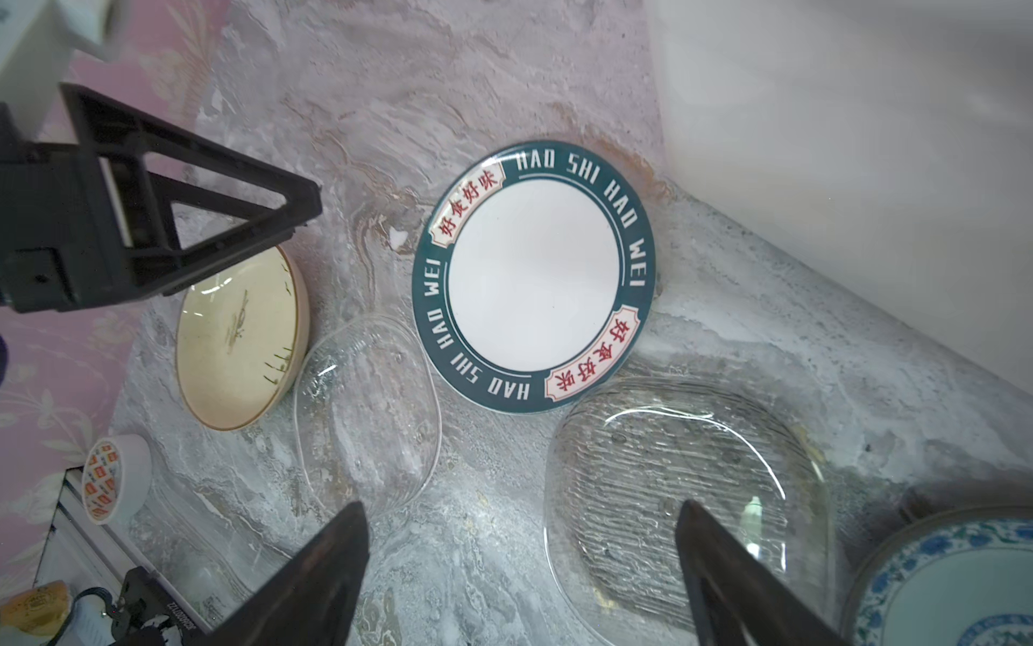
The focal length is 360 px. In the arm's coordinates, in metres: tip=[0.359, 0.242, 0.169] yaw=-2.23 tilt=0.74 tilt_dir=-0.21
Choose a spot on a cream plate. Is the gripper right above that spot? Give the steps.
Cream plate: at (240, 341)
Where the gripper would land: (606, 444)
Offset right in the picture ≈ -0.369 m
Offset up in the picture ≈ 0.077 m
Picture right, in the arm's axes = (cos(yaw), sin(yaw)) = (cos(-2.23), sin(-2.23)) = (-0.612, -0.790)
Picture up, in the arm's axes = (-sin(yaw), cos(yaw)) = (0.790, -0.612)
Move = offset right · picture right + offset up · picture up = -0.369 · (-0.612, -0.790) + 0.077 · (0.790, -0.612) = (0.287, 0.244) m
Goal = tip + move = (0.359, 0.242) + (0.287, 0.244) = (0.646, 0.486) m
Distance to move = √(0.287² + 0.244²) = 0.377 m
Lined up (within 0.02 m)? 0.377 ≥ 0.02, so no
